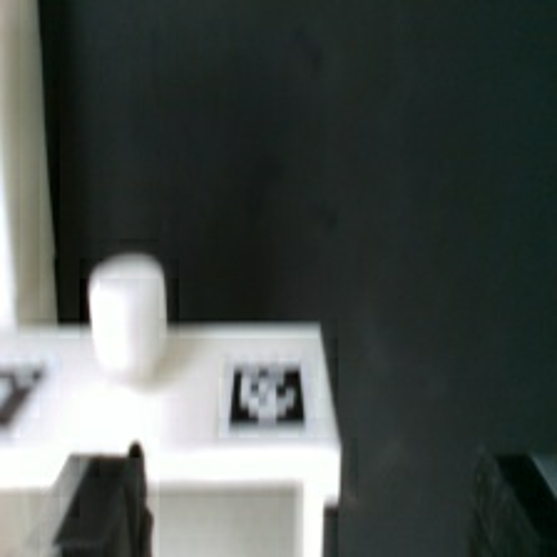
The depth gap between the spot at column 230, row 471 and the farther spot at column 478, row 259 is 9.0 centimeters.
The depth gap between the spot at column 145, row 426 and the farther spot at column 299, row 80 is 6.9 centimeters.
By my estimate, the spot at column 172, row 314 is 18.3 centimeters from the camera.
